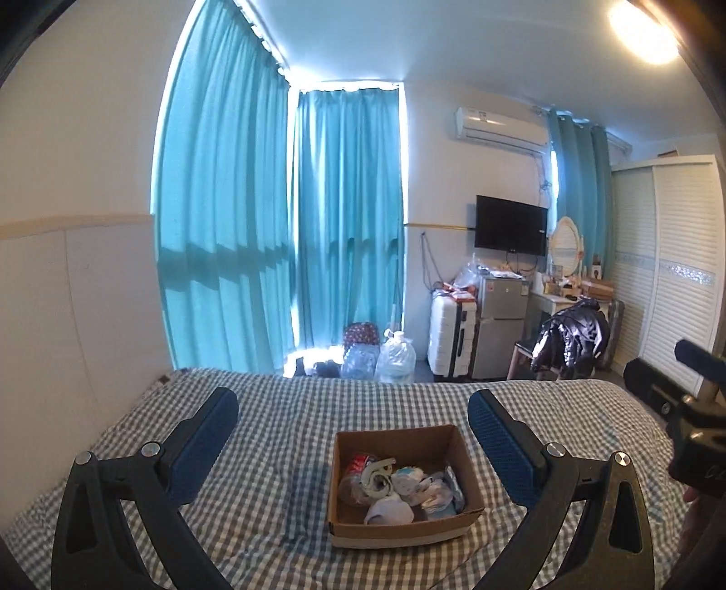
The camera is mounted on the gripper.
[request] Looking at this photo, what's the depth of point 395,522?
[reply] The camera is 31.7 centimeters from point 395,522.
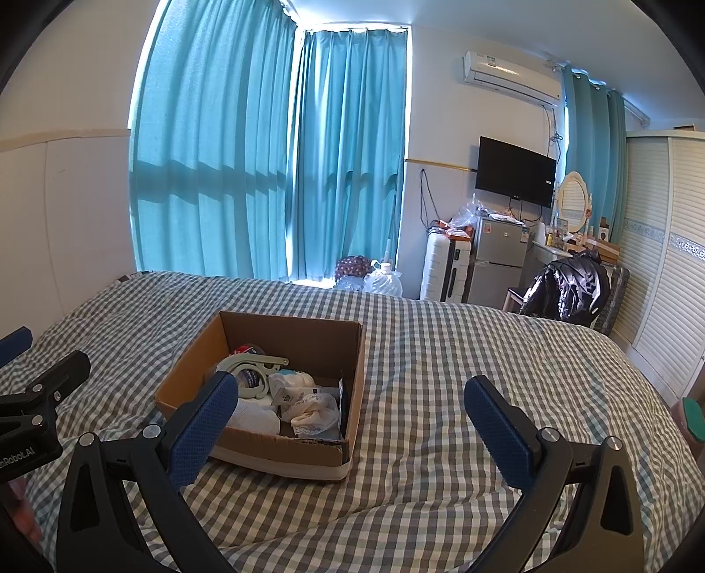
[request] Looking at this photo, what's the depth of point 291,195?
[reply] The camera is 211.1 centimeters from point 291,195.
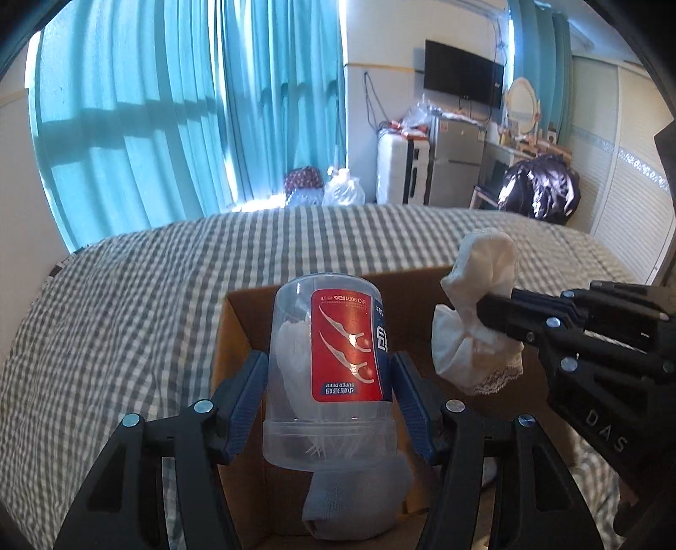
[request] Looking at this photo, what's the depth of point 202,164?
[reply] The camera is 128.6 centimeters from point 202,164.
